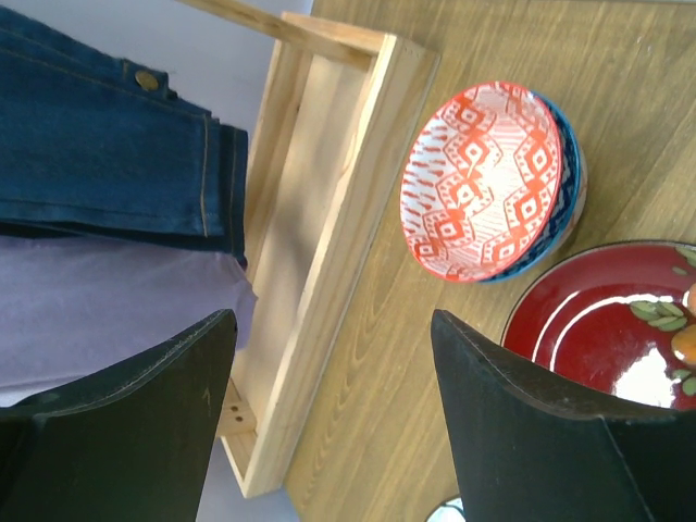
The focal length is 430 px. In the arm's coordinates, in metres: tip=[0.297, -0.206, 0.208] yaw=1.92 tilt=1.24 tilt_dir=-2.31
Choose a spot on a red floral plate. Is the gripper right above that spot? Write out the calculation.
Red floral plate: at (605, 320)
Spot straight below the gripper: (574, 317)
Gap right in the image ≈ 0.015 m
Gap up in the image ≈ -0.001 m
Image right, in the arm's axes = (cos(yaw), sin(yaw)) = (cos(1.92), sin(1.92)) = (-0.342, 0.940)
Image up, in the arm's axes = (-sin(yaw), cos(yaw)) = (-0.940, -0.342)
Move = gap right * image right + gap up * image up = 0.015 * (-0.342, 0.940) + (-0.001) * (-0.940, -0.342) = (-0.004, 0.014) m
New position = tip + move = (0.297, -0.206) + (-0.004, 0.014) = (0.293, -0.192) m
Distance to move = sqrt((-0.004)^2 + 0.014^2) = 0.015 m
Lined up (within 0.02 m)? 0.015 < 0.02, so yes
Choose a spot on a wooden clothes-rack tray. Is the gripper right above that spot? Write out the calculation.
Wooden clothes-rack tray: at (346, 86)
Spot straight below the gripper: (574, 317)
Gap right in the image ≈ -0.237 m
Gap up in the image ≈ 0.255 m
Image right, in the arm's axes = (cos(yaw), sin(yaw)) = (cos(1.92), sin(1.92)) = (-0.342, 0.940)
Image up, in the arm's axes = (-sin(yaw), cos(yaw)) = (-0.940, -0.342)
Move = gap right * image right + gap up * image up = -0.237 * (-0.342, 0.940) + 0.255 * (-0.940, -0.342) = (-0.159, -0.310) m
New position = tip + move = (0.297, -0.206) + (-0.159, -0.310) = (0.138, -0.516) m
Distance to move = sqrt((-0.159)^2 + (-0.310)^2) = 0.348 m
Lined up (within 0.02 m)? 0.348 >= 0.02, so no
